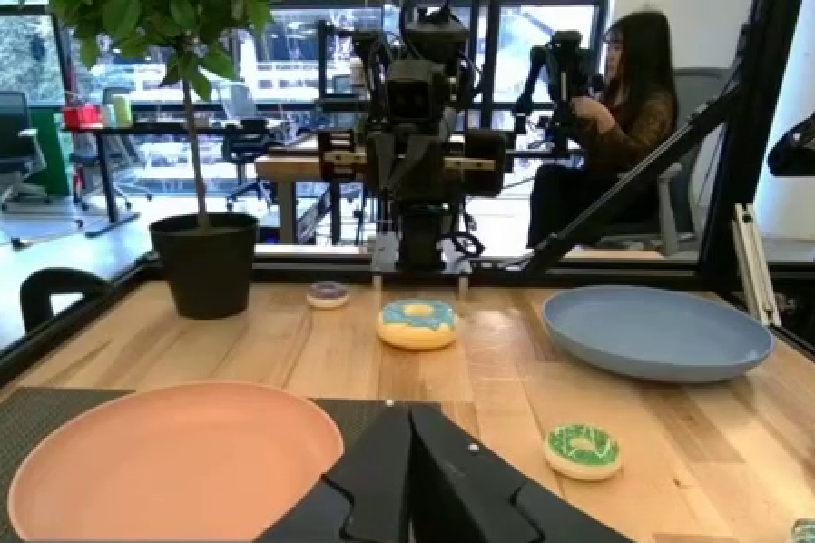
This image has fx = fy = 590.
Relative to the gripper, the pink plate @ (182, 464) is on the left.
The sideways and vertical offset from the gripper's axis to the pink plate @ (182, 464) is 12.7 cm left and 15.9 cm down.
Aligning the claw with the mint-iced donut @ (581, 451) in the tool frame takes 13.4 cm right and 14.7 cm down.
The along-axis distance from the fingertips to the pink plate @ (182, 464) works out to 23.8 cm.
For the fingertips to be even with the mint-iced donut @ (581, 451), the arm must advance 23.6 cm.
